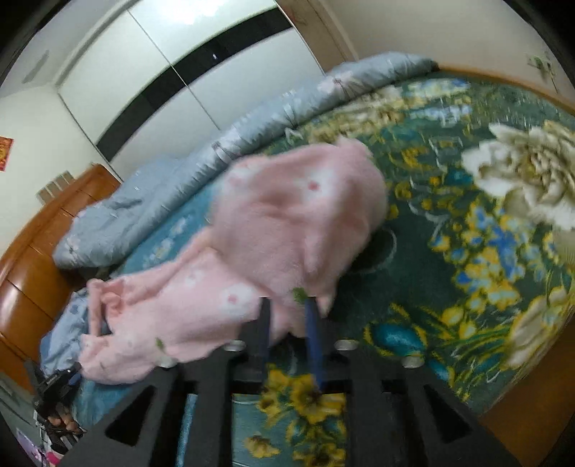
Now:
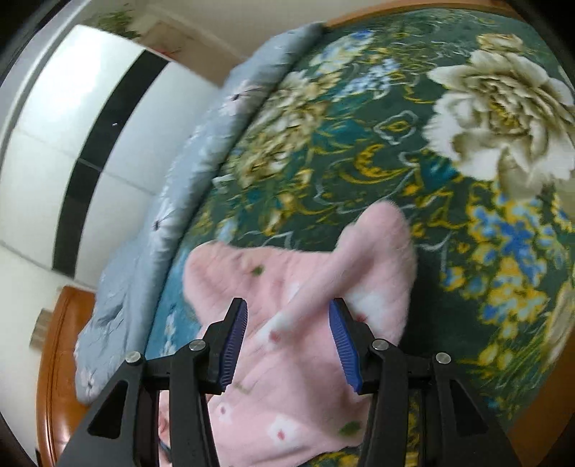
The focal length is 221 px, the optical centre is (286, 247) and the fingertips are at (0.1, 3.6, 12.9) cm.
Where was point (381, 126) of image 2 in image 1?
[433, 139]
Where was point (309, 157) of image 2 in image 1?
[371, 141]
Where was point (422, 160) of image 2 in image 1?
[451, 167]
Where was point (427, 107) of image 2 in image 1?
[473, 142]
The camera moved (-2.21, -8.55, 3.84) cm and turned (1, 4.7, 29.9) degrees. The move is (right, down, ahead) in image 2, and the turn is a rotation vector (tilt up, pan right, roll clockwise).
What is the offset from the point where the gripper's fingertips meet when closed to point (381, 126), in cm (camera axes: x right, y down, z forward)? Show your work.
In image 1: (433, 139)
Lens distortion: too large to triangulate
Depth by eye ≈ 21.2 cm
Right of the camera ≈ 11.0 cm
Down from the camera ≈ -14.1 cm
Offset = (right, down, depth) − fingertips = (11.0, -14.1, 21.2) − (0.1, 3.6, 12.9) = (10.9, -17.7, 8.3) cm
Between the fingers? no
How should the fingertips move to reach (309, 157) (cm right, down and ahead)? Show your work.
In image 1: (371, 141)
Lens distortion: too large to triangulate
Depth by eye ≈ 28.8 cm
Right of the camera ≈ 3.2 cm
Down from the camera ≈ -12.5 cm
Offset = (right, down, depth) − fingertips = (3.2, -12.5, 28.8) − (0.1, 3.6, 12.9) = (3.1, -16.1, 15.9) cm
Between the fingers? no
